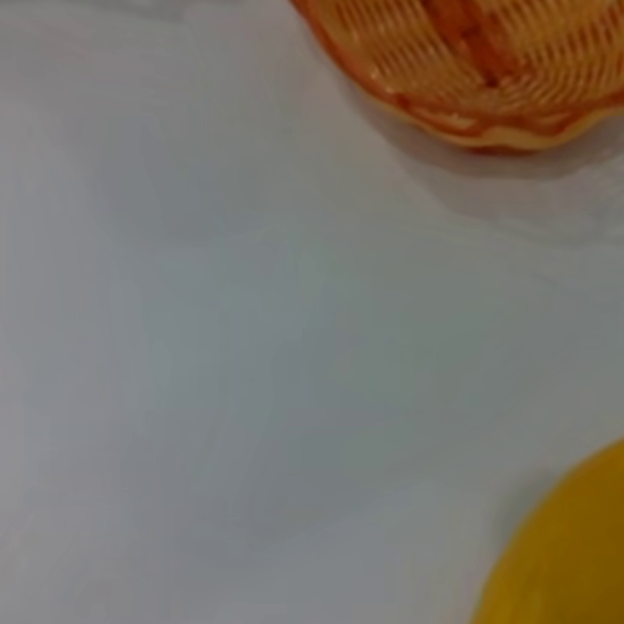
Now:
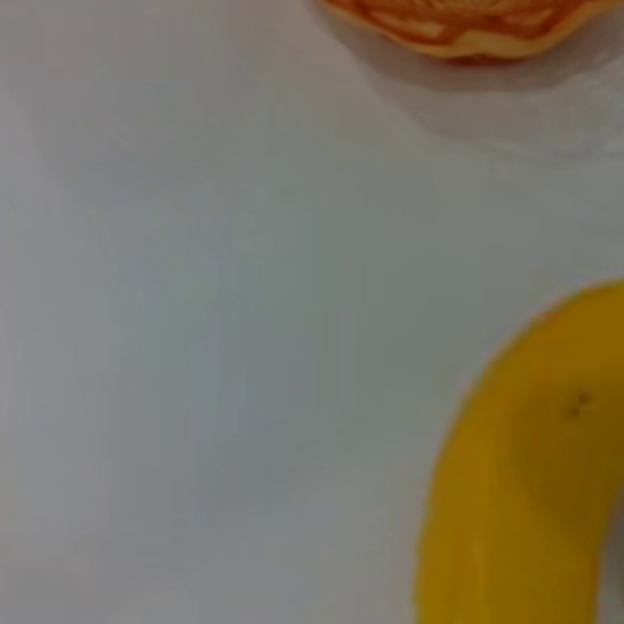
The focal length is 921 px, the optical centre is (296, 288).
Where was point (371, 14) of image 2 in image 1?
[411, 108]
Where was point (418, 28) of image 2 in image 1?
[450, 121]
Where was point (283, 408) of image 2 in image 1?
[319, 450]
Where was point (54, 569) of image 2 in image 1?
[107, 589]
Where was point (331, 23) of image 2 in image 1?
[366, 110]
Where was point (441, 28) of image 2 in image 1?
[471, 122]
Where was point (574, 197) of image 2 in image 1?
[581, 275]
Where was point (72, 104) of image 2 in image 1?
[129, 169]
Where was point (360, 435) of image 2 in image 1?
[389, 477]
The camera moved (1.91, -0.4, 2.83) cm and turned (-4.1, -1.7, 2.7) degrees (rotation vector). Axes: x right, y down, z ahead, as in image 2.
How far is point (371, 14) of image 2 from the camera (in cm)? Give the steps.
Match in image 1: (411, 108)
Lens distortion: small
With the camera's turn undone = (411, 108) rotated by (4.1, 1.7, -2.7) degrees = (431, 32)
Disparity in x = 431 - 371 = 60 px
Pixels from centre = 431 - 296 = 135 px
Depth = (focal length · move right - pixels from centre · move ahead) / disparity = (921 · 1.91 - 135 · 2.83) / 60 = (1759.11 - 382.05) / 60 = 1377.06 / 60 = 23.0 cm
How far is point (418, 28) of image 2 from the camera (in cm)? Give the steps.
Match in image 1: (450, 121)
Lens distortion: small
With the camera's turn undone = (450, 121) rotated by (4.1, 1.7, -2.7) degrees = (471, 43)
Disparity in x = 471 - 418 = 53 px
Pixels from centre = 471 - 296 = 175 px
Depth = (focal length · move right - pixels from centre · move ahead) / disparity = (921 · 1.91 - 175 · 2.83) / 53 = (1759.11 - 495.25) / 53 = 1263.86 / 53 = 23.8 cm
